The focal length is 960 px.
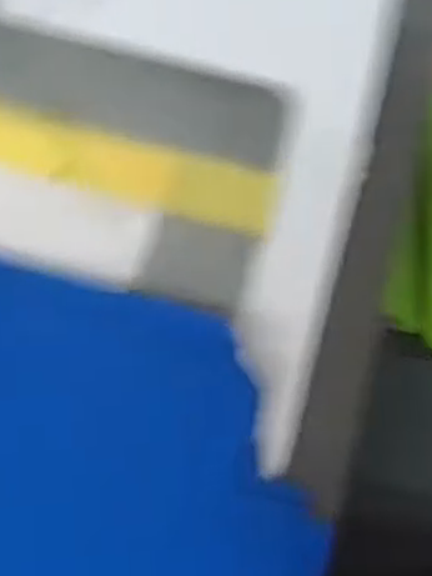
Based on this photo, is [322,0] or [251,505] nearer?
[251,505]

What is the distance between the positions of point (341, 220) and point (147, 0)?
0.400ft

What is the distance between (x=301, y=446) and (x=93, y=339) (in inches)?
3.32

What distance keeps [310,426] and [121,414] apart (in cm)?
6.8

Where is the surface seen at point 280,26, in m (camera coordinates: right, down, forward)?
(0.026, -0.106, 0.384)

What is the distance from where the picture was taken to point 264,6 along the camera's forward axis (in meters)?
0.386

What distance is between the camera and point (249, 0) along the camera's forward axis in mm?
388

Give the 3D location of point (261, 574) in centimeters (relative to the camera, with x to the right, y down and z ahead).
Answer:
(1.6, 9.8, 33.8)

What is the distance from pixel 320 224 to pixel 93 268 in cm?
8.7

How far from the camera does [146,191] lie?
372 mm

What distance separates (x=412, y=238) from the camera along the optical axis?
618 mm

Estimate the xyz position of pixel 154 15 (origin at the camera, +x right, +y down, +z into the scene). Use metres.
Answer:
(-0.025, -0.111, 0.387)

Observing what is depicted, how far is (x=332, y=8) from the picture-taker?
382mm

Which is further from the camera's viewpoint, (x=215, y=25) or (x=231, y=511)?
(x=215, y=25)

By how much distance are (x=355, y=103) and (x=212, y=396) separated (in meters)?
0.127

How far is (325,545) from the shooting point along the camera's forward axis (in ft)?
1.113

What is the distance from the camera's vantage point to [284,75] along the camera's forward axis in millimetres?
380

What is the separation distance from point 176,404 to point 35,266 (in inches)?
2.91

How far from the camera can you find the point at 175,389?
348mm

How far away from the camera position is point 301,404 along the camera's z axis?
0.351 meters
